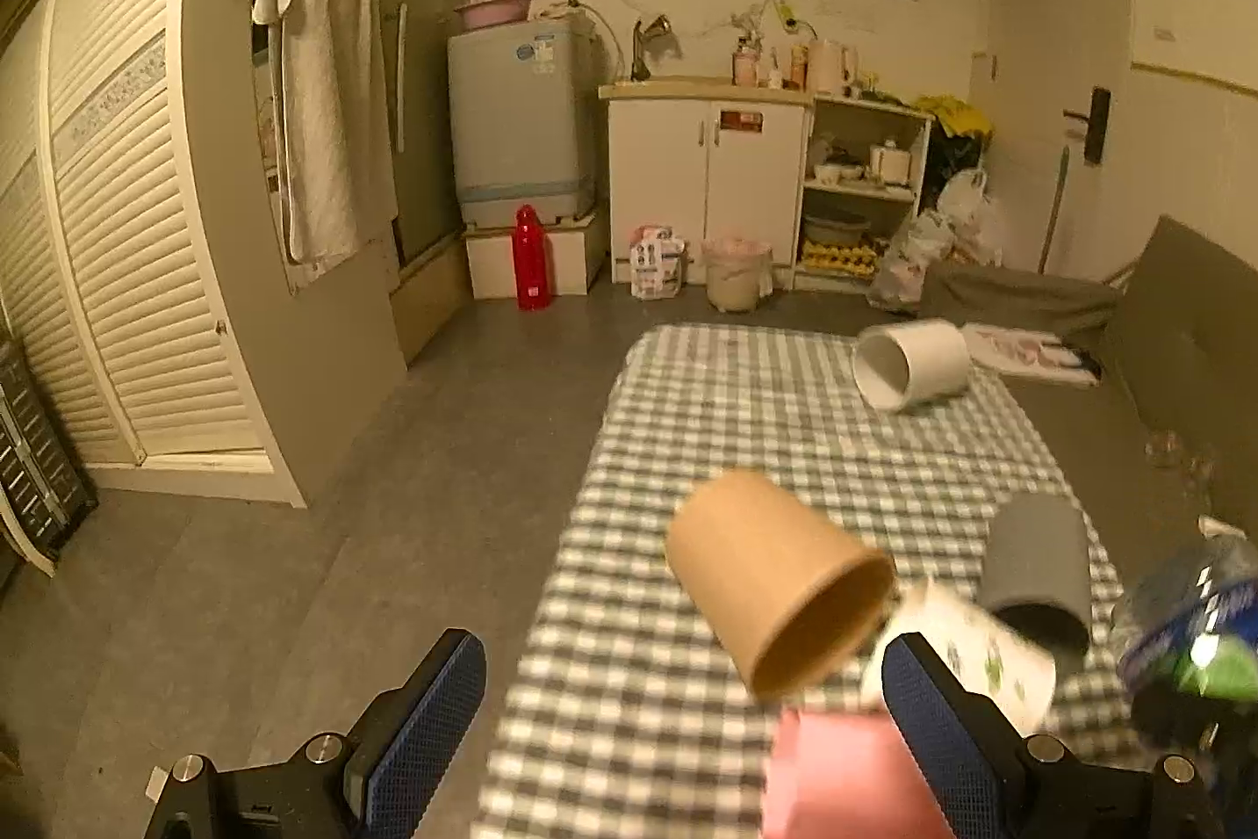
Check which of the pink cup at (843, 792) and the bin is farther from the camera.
The bin.
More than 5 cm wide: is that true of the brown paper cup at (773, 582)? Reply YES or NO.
YES.
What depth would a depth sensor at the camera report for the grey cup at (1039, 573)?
22.7 cm.
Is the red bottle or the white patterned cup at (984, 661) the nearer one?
The white patterned cup.
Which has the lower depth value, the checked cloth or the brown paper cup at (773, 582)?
The brown paper cup.
